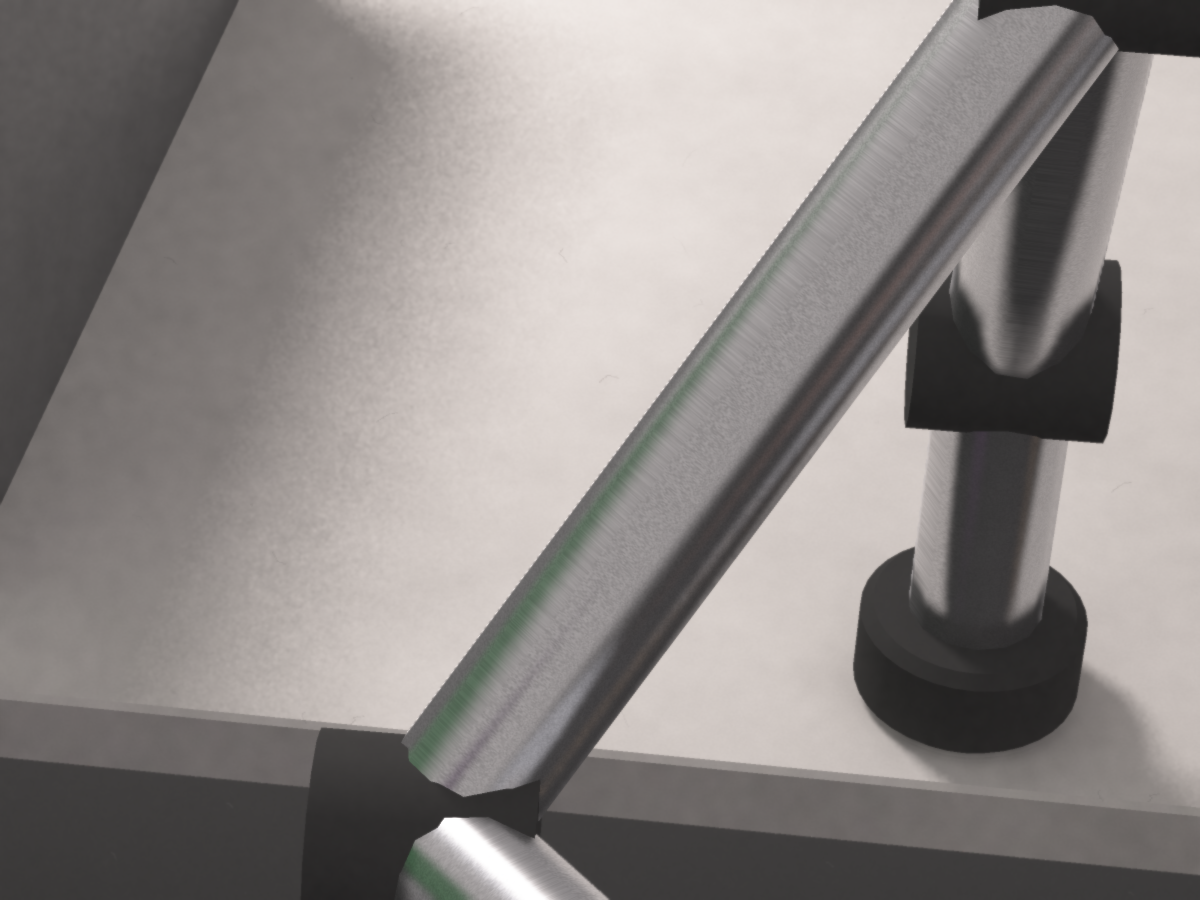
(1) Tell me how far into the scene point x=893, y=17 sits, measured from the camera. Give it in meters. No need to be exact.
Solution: 1.7 m or so.
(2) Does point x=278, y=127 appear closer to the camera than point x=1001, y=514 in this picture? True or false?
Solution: false
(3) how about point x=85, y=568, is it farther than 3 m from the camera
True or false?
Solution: false
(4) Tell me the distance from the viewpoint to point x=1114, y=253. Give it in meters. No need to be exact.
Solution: Maybe 1.6 m.
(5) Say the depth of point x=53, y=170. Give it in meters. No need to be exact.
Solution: About 1.5 m from the camera.
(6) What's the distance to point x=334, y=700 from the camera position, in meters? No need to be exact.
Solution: It's roughly 1.4 m from the lens.
